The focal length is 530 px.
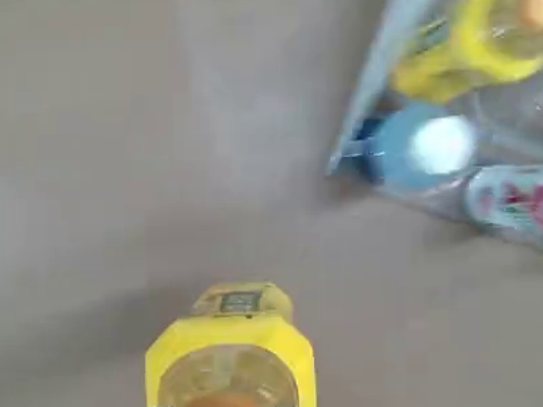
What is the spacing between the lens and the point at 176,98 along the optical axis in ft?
1.961

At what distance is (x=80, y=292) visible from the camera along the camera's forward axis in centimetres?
60.5

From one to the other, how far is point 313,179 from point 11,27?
376 millimetres

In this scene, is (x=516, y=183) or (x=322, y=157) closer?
(x=516, y=183)

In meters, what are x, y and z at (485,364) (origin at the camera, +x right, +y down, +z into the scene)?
(0.261, 0.197, 0.631)

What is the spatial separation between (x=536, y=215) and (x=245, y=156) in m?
0.304

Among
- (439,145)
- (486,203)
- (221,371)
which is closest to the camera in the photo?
(221,371)

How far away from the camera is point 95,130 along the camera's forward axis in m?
0.596

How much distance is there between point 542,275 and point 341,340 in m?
0.251

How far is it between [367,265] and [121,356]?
31.3 centimetres

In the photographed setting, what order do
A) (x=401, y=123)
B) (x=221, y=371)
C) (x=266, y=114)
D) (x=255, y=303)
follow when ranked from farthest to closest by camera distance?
1. (x=266, y=114)
2. (x=401, y=123)
3. (x=255, y=303)
4. (x=221, y=371)

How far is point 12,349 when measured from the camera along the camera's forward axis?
1.985 feet

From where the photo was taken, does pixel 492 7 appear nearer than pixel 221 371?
No

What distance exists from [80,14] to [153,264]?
29.0 cm

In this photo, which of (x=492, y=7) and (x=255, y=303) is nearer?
(x=255, y=303)

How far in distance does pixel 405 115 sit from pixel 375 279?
0.259 metres

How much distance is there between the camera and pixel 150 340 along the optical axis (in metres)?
0.612

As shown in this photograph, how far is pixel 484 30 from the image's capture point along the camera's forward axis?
1.070ft

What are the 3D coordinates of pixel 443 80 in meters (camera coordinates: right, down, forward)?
(0.129, -0.092, 0.406)

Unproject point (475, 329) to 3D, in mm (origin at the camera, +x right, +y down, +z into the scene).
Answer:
(247, 153, 628)

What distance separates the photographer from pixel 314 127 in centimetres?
60.6

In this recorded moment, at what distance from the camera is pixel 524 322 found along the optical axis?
63.0cm

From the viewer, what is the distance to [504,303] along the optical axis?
0.628 metres
